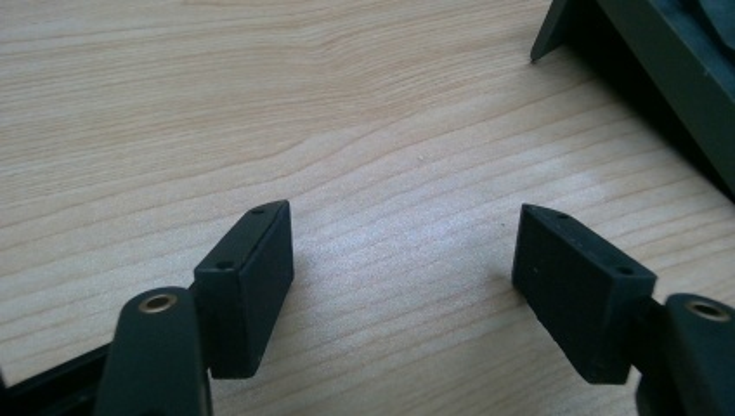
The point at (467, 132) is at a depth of 13.7 centimeters.
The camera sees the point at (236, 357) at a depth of 6.9 centimeters.
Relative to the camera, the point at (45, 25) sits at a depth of 16.0 centimeters.
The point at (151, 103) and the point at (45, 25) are 7.1 centimeters apart.
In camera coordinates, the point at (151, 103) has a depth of 14.0 centimeters.
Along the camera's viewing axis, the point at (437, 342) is 10.2 centimeters out.
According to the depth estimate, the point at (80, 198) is 12.0 centimeters from the camera.
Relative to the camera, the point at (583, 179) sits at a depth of 12.8 centimeters.
